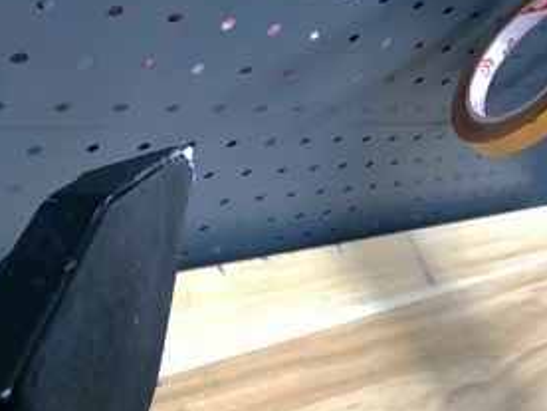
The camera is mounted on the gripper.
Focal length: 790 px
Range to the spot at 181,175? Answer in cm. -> 10.9cm
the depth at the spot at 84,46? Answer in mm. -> 276mm
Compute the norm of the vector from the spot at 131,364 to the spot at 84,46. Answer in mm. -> 206mm
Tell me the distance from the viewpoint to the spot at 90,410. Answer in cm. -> 7.8cm
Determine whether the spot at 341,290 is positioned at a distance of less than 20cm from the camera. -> no
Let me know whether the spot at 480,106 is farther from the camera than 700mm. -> no
